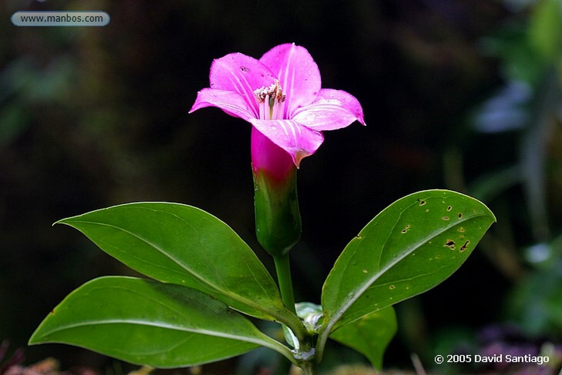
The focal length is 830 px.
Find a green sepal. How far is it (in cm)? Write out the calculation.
Position in the image: (276, 212)
Edge pixels: (266, 171), (280, 256)
Size in the image = sqrt((280 - 266)**2 + (256 - 171)**2) = 86 px
Real size ~ 3.1 cm
Depth = focal length * real size / size in the image = 830 * 3.1 / 86 = 29.9 cm
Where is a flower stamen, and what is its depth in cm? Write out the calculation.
Position in the image: (270, 100)
Edge pixels: (270, 84), (271, 119)
Size in the image = sqrt((271 - 270)**2 + (119 - 84)**2) = 35 px
Real size ~ 1.3 cm
Depth = focal length * real size / size in the image = 830 * 1.3 / 35 = 30.8 cm
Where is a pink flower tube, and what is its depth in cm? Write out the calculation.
Position in the image: (279, 126)
Edge pixels: (272, 48), (287, 251)
Size in the image = sqrt((287 - 272)**2 + (251 - 48)**2) = 204 px
Real size ~ 7.3 cm
Depth = focal length * real size / size in the image = 830 * 7.3 / 204 = 29.7 cm
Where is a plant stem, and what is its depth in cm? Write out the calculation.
Position in the image: (285, 280)
Edge pixels: (280, 255), (291, 311)
Size in the image = sqrt((291 - 280)**2 + (311 - 255)**2) = 57 px
Real size ~ 2.1 cm
Depth = focal length * real size / size in the image = 830 * 2.1 / 57 = 30.6 cm
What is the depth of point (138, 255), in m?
0.300
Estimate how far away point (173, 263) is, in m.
0.299
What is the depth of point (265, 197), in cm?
29.7
